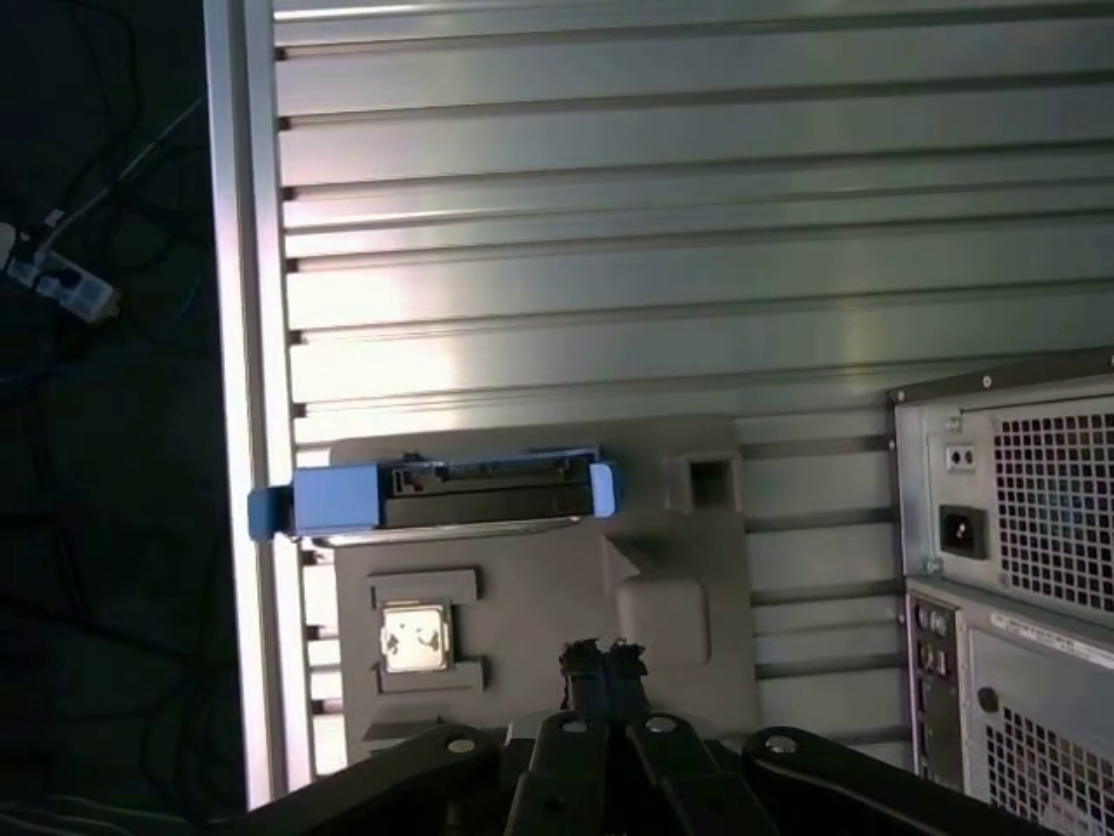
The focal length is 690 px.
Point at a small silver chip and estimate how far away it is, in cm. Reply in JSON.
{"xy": [415, 627], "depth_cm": 34.7}
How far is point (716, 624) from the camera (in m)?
0.365
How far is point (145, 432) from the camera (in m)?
1.166
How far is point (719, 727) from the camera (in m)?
0.362
